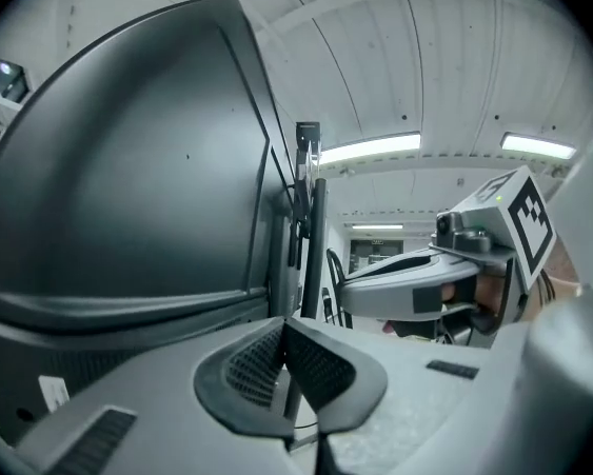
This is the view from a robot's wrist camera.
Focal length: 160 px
1. point column 366, row 325 further from lens than point column 312, row 106
Yes.
2. So which is further, point column 355, row 218 or the point at column 315, row 241? Reply in plain English.
In terms of distance to the camera, between point column 355, row 218 and the point at column 315, row 241 the larger belongs to point column 355, row 218.
3. How much further from the camera does point column 237, row 134 appear to be than point column 212, row 290? Reply in plain English.
Along the depth axis, point column 237, row 134 lies beyond point column 212, row 290 by 1.6 inches.
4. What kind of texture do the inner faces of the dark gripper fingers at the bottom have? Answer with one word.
Mesh
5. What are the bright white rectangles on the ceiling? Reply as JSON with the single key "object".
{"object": "ceiling lights"}
6. Camera distance of point column 264, row 140? Reply in plain English.
The z-distance from the camera to point column 264, row 140 is 12.1 inches.
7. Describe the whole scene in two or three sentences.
A wide-angle view looks out over a gripper with dark, textured fingers in a room with a white panelled ceiling and bright strip lights. A large dark grey panel, which looks like the back of a monitor, fills the left side. On the right, a hand holds another pale grey gripper-like device with a black and white marker on it.
